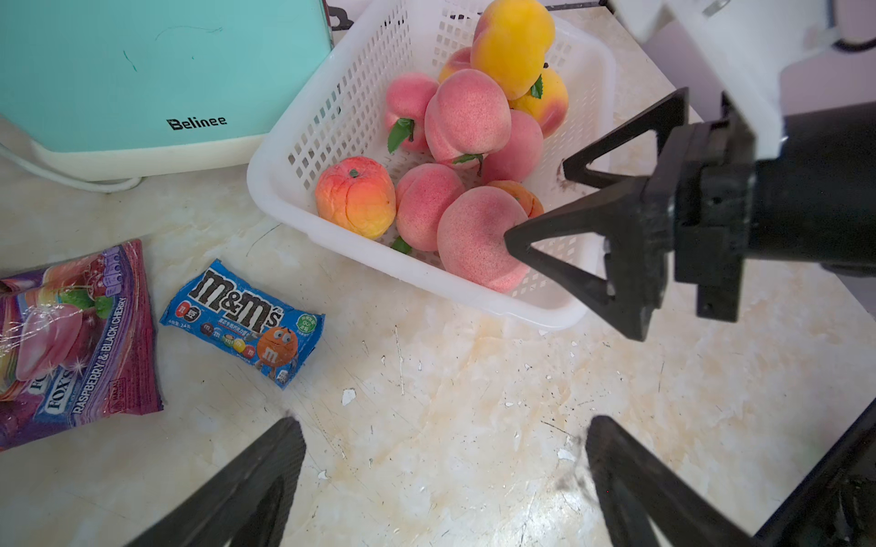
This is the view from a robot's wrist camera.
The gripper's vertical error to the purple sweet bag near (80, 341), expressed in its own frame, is 6 centimetres down.
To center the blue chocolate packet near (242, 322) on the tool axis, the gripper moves 16 centimetres to the left and 7 centimetres down.
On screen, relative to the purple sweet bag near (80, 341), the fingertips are lower.
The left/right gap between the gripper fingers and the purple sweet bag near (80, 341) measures 26 centimetres to the left.
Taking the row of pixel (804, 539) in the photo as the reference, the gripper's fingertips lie above it.
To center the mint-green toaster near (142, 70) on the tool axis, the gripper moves 22 centimetres to the left and 10 centimetres up.
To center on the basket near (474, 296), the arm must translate right.
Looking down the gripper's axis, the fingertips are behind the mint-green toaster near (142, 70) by 19 centimetres.
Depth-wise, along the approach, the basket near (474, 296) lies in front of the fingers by 11 centimetres.
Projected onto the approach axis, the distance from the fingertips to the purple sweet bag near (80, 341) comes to 11 centimetres.
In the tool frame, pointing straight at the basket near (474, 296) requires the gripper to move down.
